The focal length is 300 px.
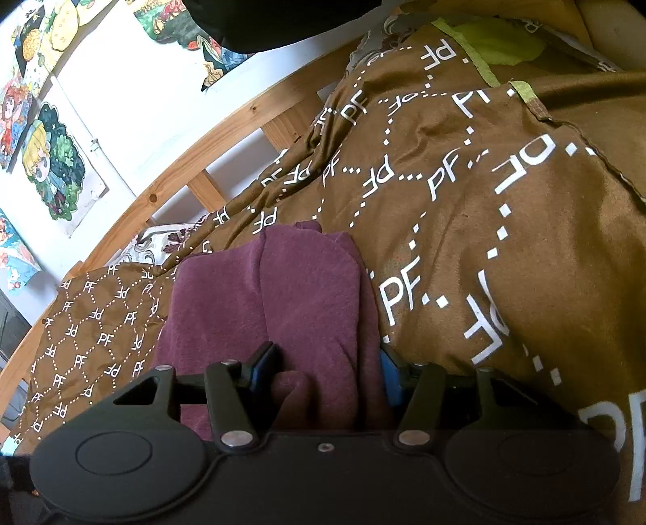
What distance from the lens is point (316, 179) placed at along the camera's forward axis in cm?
30.6

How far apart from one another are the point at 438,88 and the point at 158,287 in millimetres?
466

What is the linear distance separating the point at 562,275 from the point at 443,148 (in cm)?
14.2

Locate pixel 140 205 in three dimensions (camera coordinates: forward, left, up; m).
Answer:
(0.560, 0.411, 0.161)

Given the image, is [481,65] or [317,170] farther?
[317,170]

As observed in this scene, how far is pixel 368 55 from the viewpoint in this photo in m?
0.305

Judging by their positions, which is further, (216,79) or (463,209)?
(216,79)

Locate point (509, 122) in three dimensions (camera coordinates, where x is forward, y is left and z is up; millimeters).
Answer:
(134, -105, 90)

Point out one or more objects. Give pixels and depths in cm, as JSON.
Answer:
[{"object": "purple garment", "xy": [282, 291], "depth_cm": 16.3}]

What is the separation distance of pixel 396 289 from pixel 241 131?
1.550 feet

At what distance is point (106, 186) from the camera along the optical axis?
1.925 feet

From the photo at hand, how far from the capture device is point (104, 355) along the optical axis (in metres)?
0.417

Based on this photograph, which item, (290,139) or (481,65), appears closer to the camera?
(481,65)

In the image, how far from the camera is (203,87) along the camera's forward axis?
0.487 metres

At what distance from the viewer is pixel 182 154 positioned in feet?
1.676

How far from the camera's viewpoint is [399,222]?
0.592ft

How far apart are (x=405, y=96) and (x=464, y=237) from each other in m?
0.171

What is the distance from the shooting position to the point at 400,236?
17.2 centimetres
